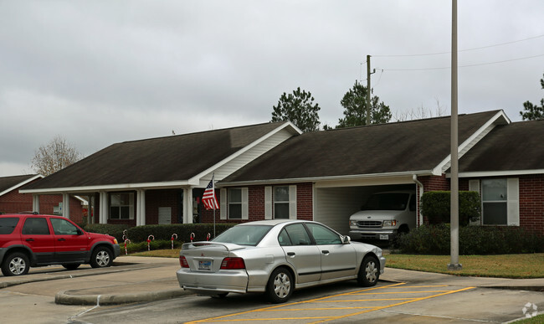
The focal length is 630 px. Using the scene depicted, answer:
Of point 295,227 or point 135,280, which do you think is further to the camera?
point 135,280

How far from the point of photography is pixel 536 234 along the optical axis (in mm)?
21078

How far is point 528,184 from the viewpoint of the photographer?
21.5 metres

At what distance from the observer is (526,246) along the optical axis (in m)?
20.6

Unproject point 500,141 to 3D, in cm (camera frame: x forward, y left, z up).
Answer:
(2508, -913, 84)

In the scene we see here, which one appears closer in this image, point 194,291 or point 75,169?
point 194,291

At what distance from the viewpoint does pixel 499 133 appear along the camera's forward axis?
26297 millimetres

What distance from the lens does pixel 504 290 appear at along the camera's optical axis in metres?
12.0

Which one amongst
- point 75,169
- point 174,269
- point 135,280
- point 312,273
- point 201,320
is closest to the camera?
point 201,320

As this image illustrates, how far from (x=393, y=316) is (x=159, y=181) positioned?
65.4 feet

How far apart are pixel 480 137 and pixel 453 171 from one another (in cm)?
1069

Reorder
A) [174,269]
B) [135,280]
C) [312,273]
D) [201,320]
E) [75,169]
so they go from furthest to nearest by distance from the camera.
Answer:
[75,169] > [174,269] > [135,280] > [312,273] > [201,320]

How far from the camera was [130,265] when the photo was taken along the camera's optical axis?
19203 millimetres

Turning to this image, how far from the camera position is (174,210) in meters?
31.1

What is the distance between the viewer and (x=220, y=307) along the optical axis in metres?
11.2

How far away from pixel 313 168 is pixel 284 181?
134cm

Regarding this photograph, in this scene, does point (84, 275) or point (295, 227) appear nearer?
point (295, 227)

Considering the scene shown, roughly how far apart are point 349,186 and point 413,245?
15.6 feet

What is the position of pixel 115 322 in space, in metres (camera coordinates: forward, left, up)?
(9.90, 2.47, -2.54)

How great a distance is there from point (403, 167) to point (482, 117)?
19.3 feet

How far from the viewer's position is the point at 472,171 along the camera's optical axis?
22.4 m

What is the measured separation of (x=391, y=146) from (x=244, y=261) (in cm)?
1665

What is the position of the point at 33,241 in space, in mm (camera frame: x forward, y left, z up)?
(17094, 6520, -2169)
